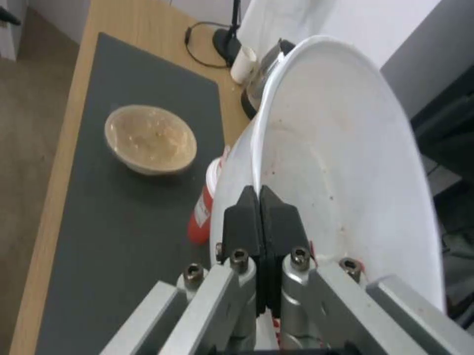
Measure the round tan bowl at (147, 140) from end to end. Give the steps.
True span ~ 21.1 cm
Edges: (106, 140), (195, 140)
Apparent span = 195 - 106 = 89 px
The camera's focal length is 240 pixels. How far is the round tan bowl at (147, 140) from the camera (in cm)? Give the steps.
Depth = focal length * true span / apparent span = 240 * 21.1 / 89 = 56.9 cm
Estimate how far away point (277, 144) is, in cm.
22.5
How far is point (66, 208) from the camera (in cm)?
48.1
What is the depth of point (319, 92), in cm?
22.0
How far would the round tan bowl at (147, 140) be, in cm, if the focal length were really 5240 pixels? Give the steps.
Depth = focal length * true span / apparent span = 5240 * 21.1 / 89 = 1242.3 cm
